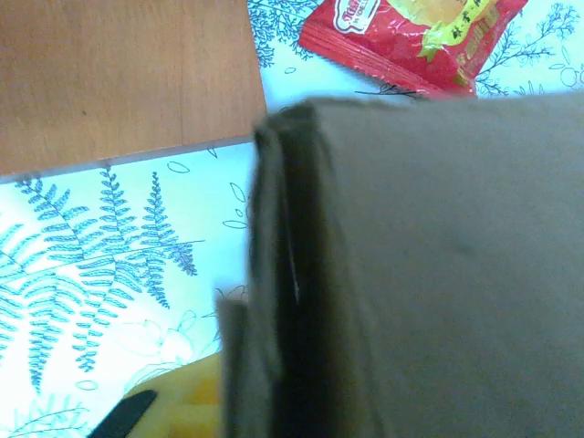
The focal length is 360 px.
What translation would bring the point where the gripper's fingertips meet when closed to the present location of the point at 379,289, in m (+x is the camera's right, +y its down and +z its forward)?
(0.029, -0.009, 0.035)

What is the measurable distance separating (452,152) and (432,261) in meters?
0.049

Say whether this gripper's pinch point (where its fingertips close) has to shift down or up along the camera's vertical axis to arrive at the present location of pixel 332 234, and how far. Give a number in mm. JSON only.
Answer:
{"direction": "up", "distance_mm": 29}

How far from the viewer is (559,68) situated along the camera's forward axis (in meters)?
0.178

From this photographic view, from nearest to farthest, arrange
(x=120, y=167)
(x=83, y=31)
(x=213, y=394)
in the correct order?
(x=213, y=394), (x=83, y=31), (x=120, y=167)

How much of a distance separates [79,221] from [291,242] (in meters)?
0.095

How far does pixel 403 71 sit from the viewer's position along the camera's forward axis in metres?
0.155

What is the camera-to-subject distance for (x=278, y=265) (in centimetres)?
14.2

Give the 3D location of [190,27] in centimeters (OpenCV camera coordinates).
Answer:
(-4.1, -7.5, 13.9)

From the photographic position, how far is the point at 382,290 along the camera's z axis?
129mm

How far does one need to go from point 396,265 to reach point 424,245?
1.4cm

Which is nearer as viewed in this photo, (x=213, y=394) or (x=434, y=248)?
(x=213, y=394)

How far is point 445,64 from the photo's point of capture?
0.150m

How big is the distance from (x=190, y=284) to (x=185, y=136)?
6.6 cm

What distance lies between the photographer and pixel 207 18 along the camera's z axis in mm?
139

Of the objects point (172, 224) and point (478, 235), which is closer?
point (478, 235)

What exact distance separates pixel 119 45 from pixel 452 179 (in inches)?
5.59

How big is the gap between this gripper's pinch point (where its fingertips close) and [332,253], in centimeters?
4.6

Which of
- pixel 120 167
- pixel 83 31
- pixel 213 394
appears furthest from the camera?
pixel 120 167

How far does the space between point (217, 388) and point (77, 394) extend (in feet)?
0.426

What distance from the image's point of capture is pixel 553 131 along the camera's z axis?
0.514ft

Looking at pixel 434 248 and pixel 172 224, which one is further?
pixel 172 224

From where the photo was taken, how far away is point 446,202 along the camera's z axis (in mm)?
141

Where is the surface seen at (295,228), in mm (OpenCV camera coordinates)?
(0, 4, 139)

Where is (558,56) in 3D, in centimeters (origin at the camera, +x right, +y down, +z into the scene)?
(13.3, -8.3, 17.8)

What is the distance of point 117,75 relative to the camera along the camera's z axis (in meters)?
0.137

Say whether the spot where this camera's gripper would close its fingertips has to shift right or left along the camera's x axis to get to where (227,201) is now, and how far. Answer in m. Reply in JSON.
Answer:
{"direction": "left", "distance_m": 0.032}
